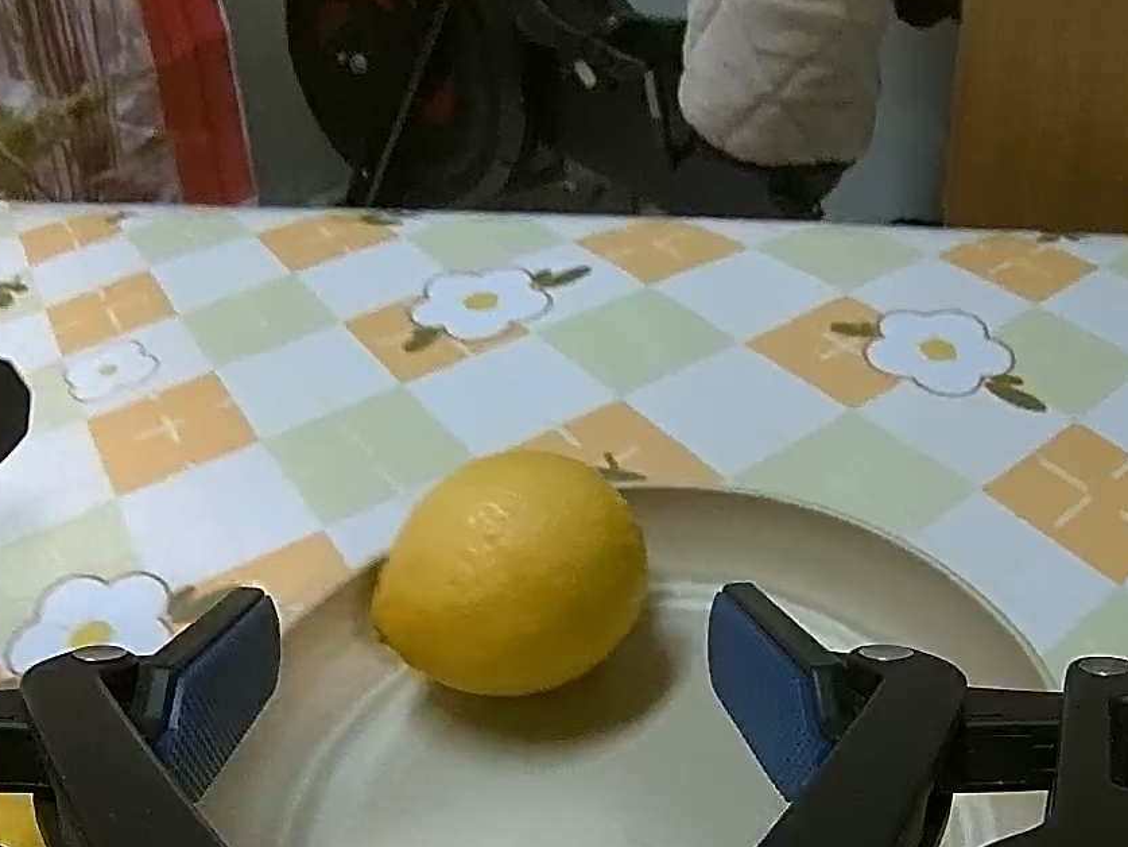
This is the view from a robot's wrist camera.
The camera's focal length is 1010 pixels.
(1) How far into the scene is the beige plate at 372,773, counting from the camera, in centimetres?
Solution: 22.6 cm.
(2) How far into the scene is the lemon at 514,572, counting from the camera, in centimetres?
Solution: 21.3 cm.
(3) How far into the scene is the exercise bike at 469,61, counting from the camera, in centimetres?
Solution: 120.6 cm.
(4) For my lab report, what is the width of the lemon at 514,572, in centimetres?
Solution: 6.1 cm.
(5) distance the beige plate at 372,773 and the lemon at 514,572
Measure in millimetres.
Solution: 64 mm.
